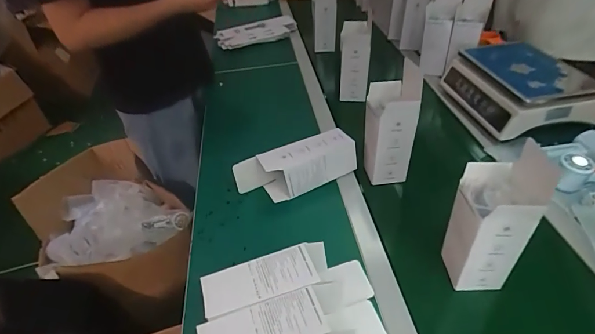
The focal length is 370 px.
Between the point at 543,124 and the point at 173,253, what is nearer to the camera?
the point at 543,124

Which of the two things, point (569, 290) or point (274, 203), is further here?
point (274, 203)

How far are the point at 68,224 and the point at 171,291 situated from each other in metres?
0.488

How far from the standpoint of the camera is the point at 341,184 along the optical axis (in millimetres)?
792

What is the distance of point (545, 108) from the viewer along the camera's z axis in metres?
0.808

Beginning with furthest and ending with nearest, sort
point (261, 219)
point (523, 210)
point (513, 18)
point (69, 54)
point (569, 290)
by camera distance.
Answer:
point (69, 54)
point (513, 18)
point (261, 219)
point (569, 290)
point (523, 210)

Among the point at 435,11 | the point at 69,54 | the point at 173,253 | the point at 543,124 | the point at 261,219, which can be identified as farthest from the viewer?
the point at 69,54

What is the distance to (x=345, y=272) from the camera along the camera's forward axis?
0.604 metres

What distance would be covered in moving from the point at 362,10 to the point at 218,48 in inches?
27.53

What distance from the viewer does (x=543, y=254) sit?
1.790 feet

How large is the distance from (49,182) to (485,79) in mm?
1389

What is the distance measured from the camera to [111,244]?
1087 mm

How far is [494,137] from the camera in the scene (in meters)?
0.857

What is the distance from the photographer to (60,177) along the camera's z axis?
123.6cm

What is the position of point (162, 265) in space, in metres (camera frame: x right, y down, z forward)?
(-0.364, 0.265, 0.993)

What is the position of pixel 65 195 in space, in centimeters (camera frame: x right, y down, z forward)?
(-77.1, 9.5, 122.1)

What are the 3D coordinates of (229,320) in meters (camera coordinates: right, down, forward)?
(-0.090, 0.202, 0.484)

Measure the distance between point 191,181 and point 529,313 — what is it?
900mm

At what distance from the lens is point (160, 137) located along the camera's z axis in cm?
103.2

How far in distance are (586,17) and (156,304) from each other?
4.704ft

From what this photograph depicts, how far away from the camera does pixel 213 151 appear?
4.817ft

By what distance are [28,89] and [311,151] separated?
6.605 feet

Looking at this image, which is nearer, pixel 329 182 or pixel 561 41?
pixel 329 182
